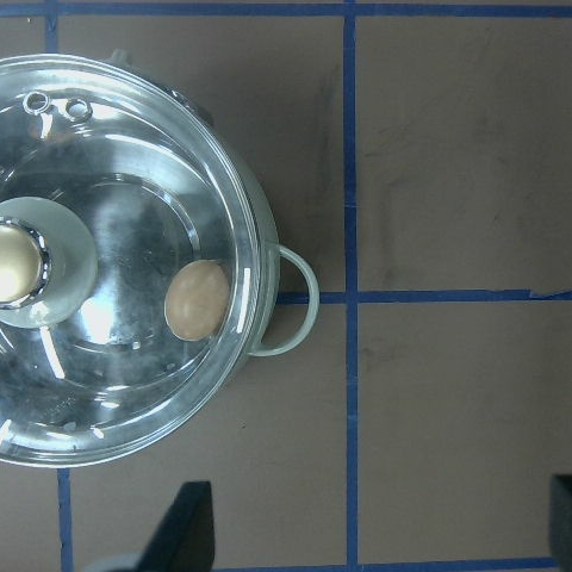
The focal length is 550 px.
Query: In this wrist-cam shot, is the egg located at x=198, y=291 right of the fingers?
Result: No
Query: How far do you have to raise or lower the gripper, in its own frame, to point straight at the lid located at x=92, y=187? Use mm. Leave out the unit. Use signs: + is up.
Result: 105
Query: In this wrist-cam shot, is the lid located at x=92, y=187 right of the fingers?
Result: No
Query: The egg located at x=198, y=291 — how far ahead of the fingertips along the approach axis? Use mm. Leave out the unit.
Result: 214
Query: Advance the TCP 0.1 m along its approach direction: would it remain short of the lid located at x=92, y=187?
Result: Yes
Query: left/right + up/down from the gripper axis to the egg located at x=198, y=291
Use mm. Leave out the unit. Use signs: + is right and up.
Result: -105, 35
